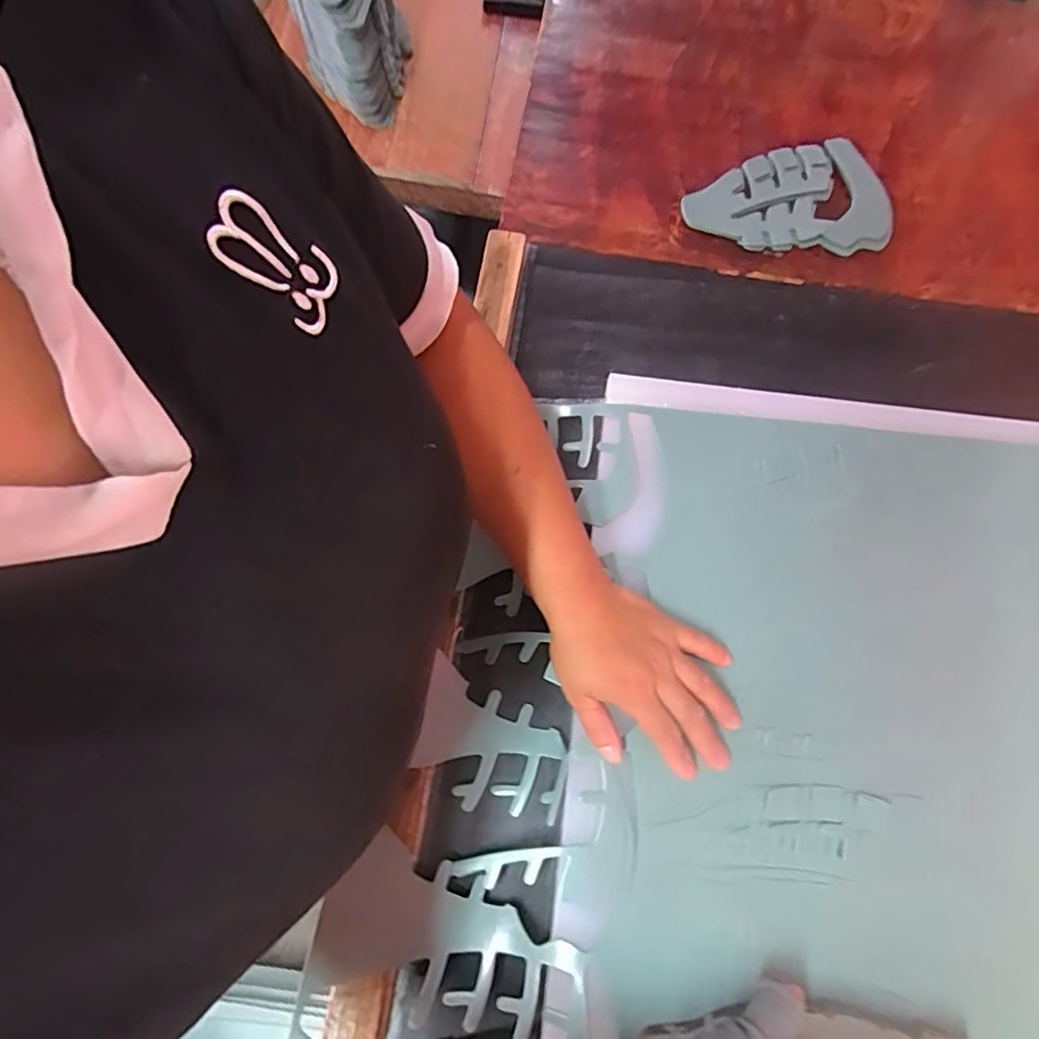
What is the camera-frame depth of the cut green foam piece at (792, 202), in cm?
55.4
